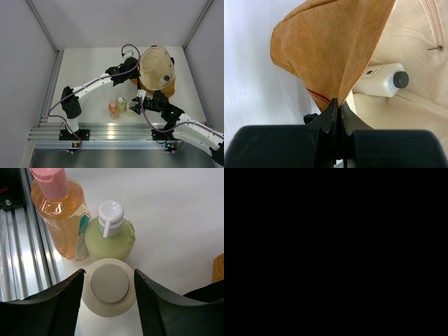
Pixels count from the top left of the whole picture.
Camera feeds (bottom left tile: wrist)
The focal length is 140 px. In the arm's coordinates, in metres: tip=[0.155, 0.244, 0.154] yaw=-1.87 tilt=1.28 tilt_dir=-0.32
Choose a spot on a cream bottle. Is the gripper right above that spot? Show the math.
Cream bottle: pixel (109, 285)
Spot straight below the gripper: (108, 271)
Error right in the image ≈ 0.002 m
Error up in the image ≈ -0.016 m
Image right, in the arm's axes = (cos(yaw), sin(yaw)) = (cos(-1.87), sin(-1.87)) = (-0.295, -0.956)
Image up, in the arm's axes = (-sin(yaw), cos(yaw)) = (0.956, -0.295)
Move = error right * image right + error up * image up = 0.002 * (-0.295, -0.956) + (-0.016) * (0.956, -0.295) = (-0.016, 0.003) m
New position = tip + move = (0.155, 0.244) + (-0.016, 0.003) = (0.139, 0.247) m
Length of the move = sqrt((-0.016)^2 + 0.003^2) = 0.016 m
Lined up (within 0.02 m)? 0.016 < 0.02, so yes
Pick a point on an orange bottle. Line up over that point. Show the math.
Orange bottle: pixel (59, 220)
Spot straight below the gripper: (108, 271)
Error right in the image ≈ -0.059 m
Error up in the image ≈ 0.060 m
Image right, in the arm's axes = (cos(yaw), sin(yaw)) = (cos(-1.87), sin(-1.87)) = (-0.295, -0.956)
Image up, in the arm's axes = (-sin(yaw), cos(yaw)) = (0.956, -0.295)
Move = error right * image right + error up * image up = -0.059 * (-0.295, -0.956) + 0.060 * (0.956, -0.295) = (0.075, 0.039) m
New position = tip + move = (0.155, 0.244) + (0.075, 0.039) = (0.230, 0.283) m
Length of the move = sqrt(0.075^2 + 0.039^2) = 0.085 m
Lined up already (within 0.02 m)? 0.085 >= 0.02, so no
